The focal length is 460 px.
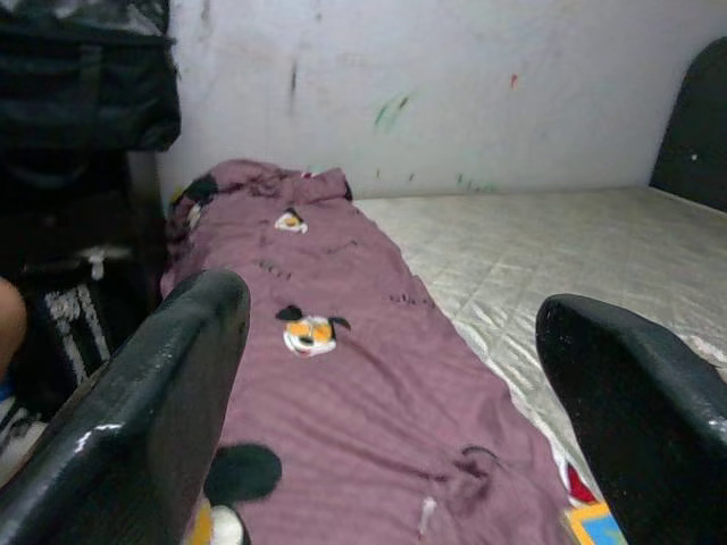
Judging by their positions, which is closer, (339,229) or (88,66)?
(88,66)

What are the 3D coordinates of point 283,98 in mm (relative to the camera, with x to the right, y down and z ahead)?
(-238, -492, 1316)

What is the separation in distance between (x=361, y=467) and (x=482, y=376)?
0.237 m

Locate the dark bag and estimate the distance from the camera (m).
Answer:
[80,67], 0.809 m

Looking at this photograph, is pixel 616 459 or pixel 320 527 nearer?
pixel 616 459

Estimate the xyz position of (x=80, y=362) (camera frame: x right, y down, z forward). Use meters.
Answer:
(-0.644, 0.208, 1.032)

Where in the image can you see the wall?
(453,91)

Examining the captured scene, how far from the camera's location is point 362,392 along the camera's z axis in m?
0.632

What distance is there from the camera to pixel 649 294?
1.002 meters

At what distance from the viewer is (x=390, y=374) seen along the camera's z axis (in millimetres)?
666

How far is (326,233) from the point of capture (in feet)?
3.652

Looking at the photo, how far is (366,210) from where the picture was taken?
1.399 meters

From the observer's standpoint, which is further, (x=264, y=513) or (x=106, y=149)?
(x=106, y=149)

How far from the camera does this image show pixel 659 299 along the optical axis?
0.982 m

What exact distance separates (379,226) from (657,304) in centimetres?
68.5

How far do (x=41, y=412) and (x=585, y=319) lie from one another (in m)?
1.292

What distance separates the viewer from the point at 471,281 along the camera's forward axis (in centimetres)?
101.0

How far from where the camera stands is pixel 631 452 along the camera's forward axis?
0.071 m

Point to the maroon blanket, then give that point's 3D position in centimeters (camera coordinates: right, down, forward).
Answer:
[342,375], at (-3.5, 15.1, 66.6)

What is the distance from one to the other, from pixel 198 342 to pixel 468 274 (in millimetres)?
1006
